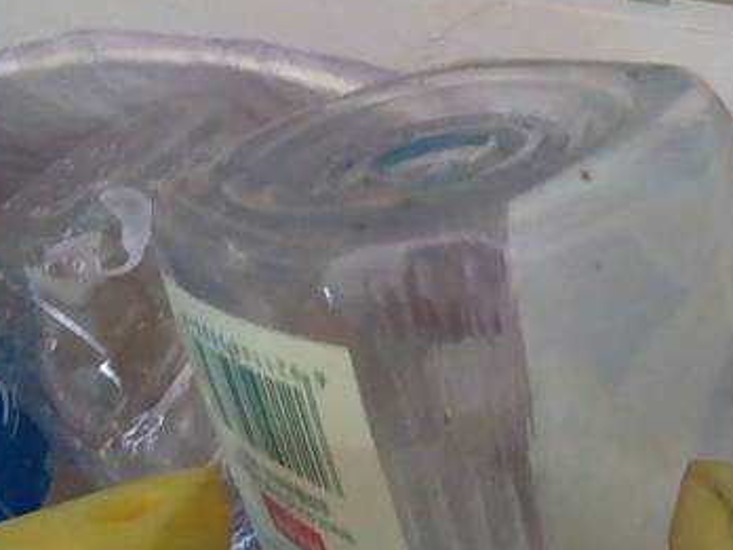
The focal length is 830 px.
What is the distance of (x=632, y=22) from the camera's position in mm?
452

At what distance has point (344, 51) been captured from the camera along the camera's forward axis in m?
0.481

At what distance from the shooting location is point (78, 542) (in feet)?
0.254

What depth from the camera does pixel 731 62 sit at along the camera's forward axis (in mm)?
433

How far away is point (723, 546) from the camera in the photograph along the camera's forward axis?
0.258 ft

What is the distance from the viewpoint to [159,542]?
0.258 ft

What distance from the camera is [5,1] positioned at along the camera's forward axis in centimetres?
53.8

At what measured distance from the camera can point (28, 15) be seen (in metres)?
0.532
